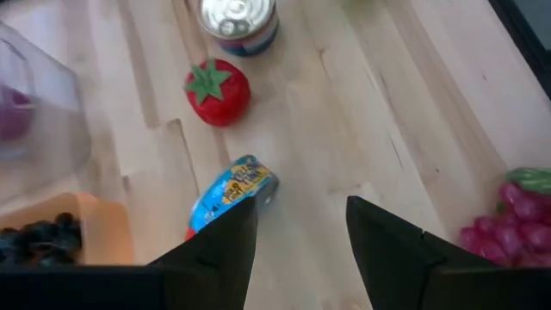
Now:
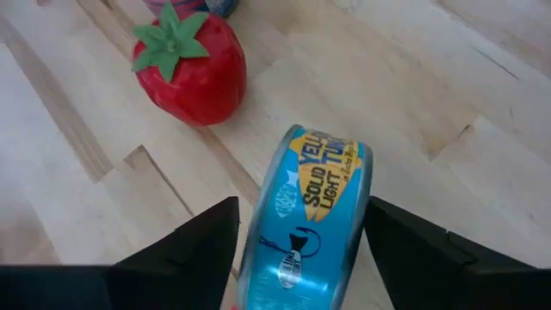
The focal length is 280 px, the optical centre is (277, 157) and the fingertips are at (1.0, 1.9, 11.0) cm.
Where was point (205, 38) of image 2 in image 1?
[224, 88]
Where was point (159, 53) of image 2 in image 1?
[199, 85]
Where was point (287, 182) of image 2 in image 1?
[221, 184]
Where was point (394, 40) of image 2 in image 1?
[348, 116]
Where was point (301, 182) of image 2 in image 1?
[226, 187]
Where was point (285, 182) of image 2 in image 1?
[220, 184]
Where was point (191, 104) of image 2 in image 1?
[208, 118]
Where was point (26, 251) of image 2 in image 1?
[103, 154]
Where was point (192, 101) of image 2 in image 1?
[208, 117]
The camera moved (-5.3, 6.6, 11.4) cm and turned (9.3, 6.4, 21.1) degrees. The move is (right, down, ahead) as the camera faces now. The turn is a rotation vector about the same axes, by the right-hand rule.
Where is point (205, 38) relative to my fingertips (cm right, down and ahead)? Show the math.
In image 1: (224, 88)
Lens distortion: small
With the camera's turn undone = (224, 88) rotated by (-9.3, -6.4, -21.1) degrees = (179, 162)
Disparity in y = 162 - 38 = 124 px
Pixels from centre = 162 - 157 = 5 px
Depth = (focal length * move down - pixels from centre * move ahead) / disparity = (280 * 6.6 - 5 * 11.4) / 124 = (1848 - 57) / 124 = 1791 / 124 = 14.4 cm
Right of the camera = (x - centre x) * depth / focal length = (205 - 277) * 14.4 / 280 = -3.7 cm
Down from the camera = (y - centre y) * depth / focal length = (38 - 157) * 14.4 / 280 = -6.1 cm
Offset = (right, down, depth) - fingertips = (-3.7, -6.1, 14.4) - (1.0, 1.9, 11.0) = (-4.7, -8.0, 3.4) cm
Would closing now pinch that exact spot? no
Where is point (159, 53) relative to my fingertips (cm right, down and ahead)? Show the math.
In image 1: (199, 85)
Lens distortion: small
With the camera's turn undone = (199, 85) rotated by (-9.3, -6.4, -21.1) degrees = (153, 168)
Disparity in y = 168 - 53 = 115 px
Pixels from centre = 168 - 157 = 11 px
Depth = (focal length * move down - pixels from centre * move ahead) / disparity = (280 * 6.6 - 11 * 11.4) / 115 = (1848 - 125.4) / 115 = 1722.6 / 115 = 15.0 cm
Right of the camera = (x - centre x) * depth / focal length = (159 - 277) * 15.0 / 280 = -6.3 cm
Down from the camera = (y - centre y) * depth / focal length = (53 - 157) * 15.0 / 280 = -5.6 cm
Offset = (right, down, depth) - fingertips = (-6.3, -5.6, 15.0) - (1.0, 1.9, 11.0) = (-7.3, -7.5, 4.0) cm
Would closing now pinch that exact spot? no
